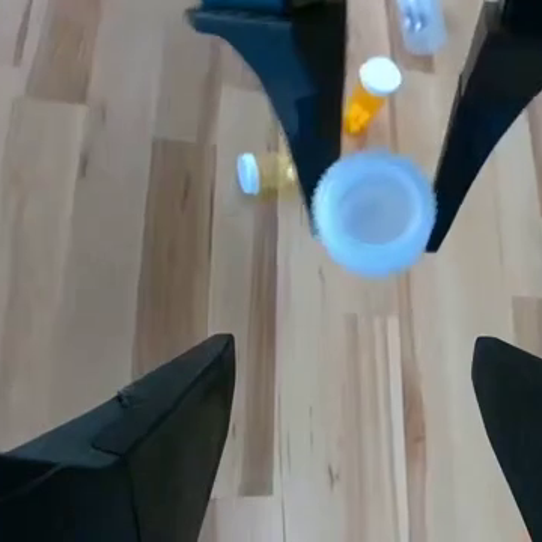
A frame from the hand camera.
### How far away is the white cap @ (374, 202) from the hand's fingertips?
Options: 0.041 meters | 0.080 meters
0.041 meters

### Should the TCP slide left or right to align with the bottle @ (381, 77)?
Options: left | right
right

### How far must the jaws travel forward to reach the level of the bottle @ (381, 77)?
Options: 0.117 meters | 0.254 meters
0.254 meters

